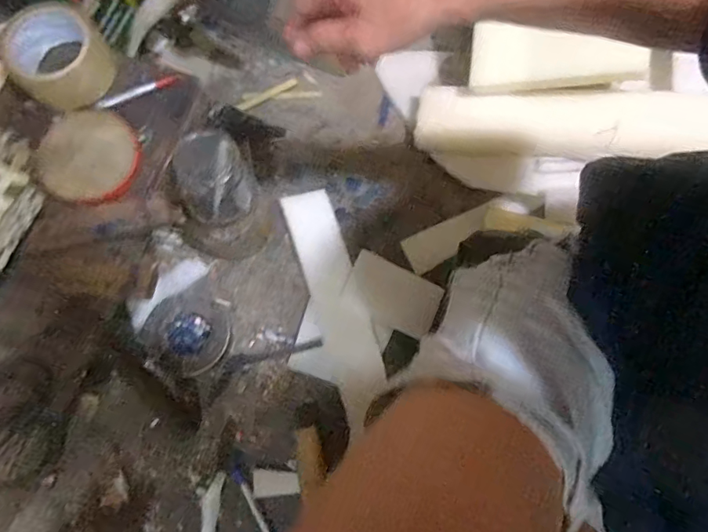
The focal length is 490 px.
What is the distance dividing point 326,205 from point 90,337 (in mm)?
348

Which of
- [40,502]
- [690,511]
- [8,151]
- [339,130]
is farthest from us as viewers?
[339,130]

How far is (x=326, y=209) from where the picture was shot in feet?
2.345

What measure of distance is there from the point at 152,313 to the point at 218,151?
24.4cm

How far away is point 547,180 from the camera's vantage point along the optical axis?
68.7 centimetres

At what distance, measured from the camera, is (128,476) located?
2.024 feet

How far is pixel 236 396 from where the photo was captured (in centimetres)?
64.7

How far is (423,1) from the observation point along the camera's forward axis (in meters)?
0.340

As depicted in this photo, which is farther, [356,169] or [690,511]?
[356,169]

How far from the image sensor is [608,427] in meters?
0.331

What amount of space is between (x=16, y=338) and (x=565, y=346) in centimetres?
51.8

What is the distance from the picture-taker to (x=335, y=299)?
2.227 feet

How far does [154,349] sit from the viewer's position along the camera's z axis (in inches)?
25.54

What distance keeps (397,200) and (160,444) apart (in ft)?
1.521

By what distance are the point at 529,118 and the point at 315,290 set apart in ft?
1.232

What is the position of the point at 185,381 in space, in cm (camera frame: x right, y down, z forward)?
(-22.2, 15.2, 64.6)

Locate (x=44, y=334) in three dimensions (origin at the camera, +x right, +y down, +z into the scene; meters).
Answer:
(-0.327, 0.073, 0.519)

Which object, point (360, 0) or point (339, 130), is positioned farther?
point (339, 130)

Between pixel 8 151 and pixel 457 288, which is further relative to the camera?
pixel 8 151

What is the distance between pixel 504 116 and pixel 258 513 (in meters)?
0.614

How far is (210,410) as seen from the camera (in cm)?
64.1

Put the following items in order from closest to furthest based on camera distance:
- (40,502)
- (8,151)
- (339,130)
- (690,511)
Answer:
(690,511) < (8,151) < (40,502) < (339,130)

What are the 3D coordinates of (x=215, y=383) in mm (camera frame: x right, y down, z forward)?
(-183, 155, 649)
